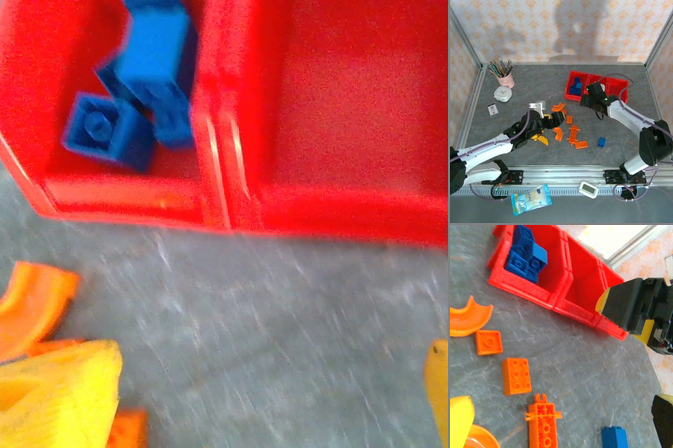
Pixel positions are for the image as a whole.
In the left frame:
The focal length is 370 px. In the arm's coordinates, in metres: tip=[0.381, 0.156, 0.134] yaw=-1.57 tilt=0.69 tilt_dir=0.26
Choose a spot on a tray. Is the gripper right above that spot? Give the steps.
Tray: at (344, 210)
Spot straight below the gripper: (316, 325)
Error right in the picture ≈ 0.018 m
Error up in the picture ≈ 0.056 m
Picture right, in the arm's axes = (cos(yaw), sin(yaw)) = (cos(-1.57), sin(-1.57)) = (0.001, -1.000)
Picture up, in the arm's axes = (-sin(yaw), cos(yaw)) = (1.000, 0.001)
Move = error right × picture right + error up × picture up = 0.018 × (0.001, -1.000) + 0.056 × (1.000, 0.001) = (0.056, -0.018) m
Target = tip + move = (0.381, 0.156) + (0.056, -0.018) = (0.437, 0.138) m
Length of the move = √(0.056² + (-0.018)²) = 0.059 m
Lined up (within 0.02 m)? 0.059 ≥ 0.02, so no
